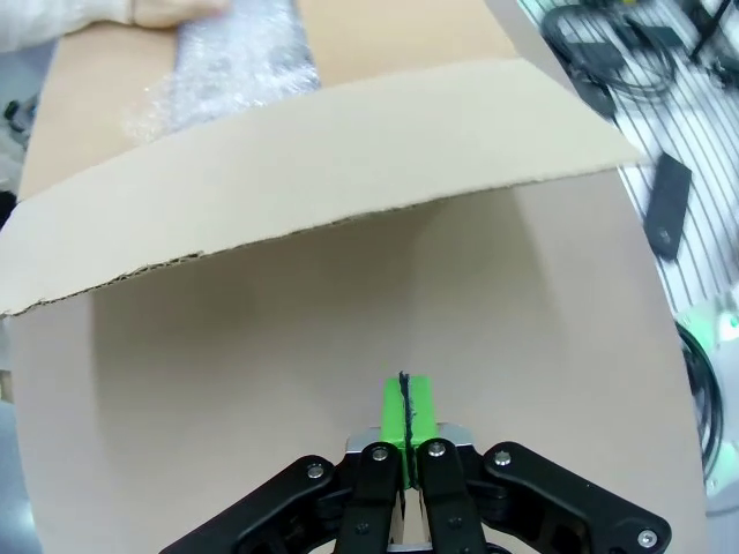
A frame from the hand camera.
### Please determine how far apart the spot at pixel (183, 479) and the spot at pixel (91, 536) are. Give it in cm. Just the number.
12.4

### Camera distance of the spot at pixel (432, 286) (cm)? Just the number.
29.4

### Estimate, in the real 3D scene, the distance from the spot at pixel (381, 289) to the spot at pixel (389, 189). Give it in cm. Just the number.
17.1

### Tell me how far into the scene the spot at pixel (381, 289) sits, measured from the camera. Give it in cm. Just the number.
29.6

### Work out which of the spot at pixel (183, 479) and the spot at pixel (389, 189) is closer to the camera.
spot at pixel (389, 189)

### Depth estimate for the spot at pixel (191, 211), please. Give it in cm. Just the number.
14.2

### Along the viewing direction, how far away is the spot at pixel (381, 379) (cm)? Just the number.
28.0

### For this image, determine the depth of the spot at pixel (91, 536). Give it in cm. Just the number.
25.5

